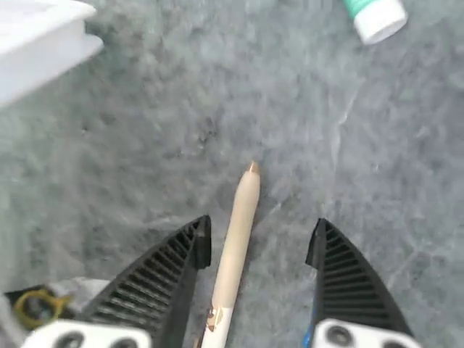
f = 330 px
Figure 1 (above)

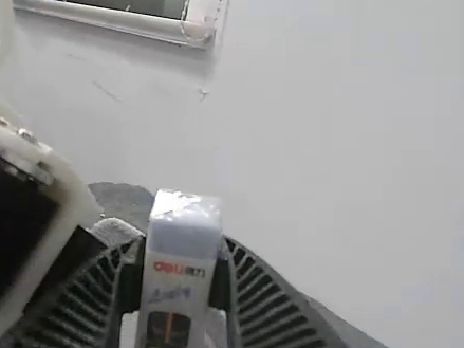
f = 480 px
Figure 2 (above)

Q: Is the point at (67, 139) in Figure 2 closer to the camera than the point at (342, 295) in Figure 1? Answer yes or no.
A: No
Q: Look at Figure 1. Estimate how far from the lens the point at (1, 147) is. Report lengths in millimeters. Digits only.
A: 168
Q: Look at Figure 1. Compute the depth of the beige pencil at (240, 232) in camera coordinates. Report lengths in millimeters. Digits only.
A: 154
